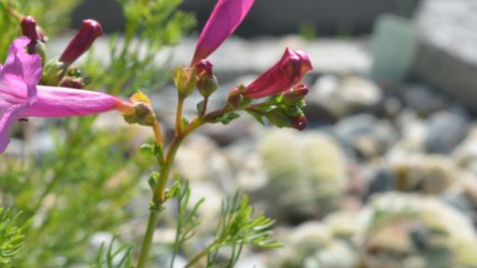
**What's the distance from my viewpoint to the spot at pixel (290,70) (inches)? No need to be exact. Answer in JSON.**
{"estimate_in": 11}

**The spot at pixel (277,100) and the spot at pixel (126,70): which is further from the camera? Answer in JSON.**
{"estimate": "spot at pixel (126,70)"}

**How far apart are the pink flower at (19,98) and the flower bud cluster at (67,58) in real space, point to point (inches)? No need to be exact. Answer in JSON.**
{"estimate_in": 1}

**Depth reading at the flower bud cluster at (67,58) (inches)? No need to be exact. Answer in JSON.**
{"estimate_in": 12}

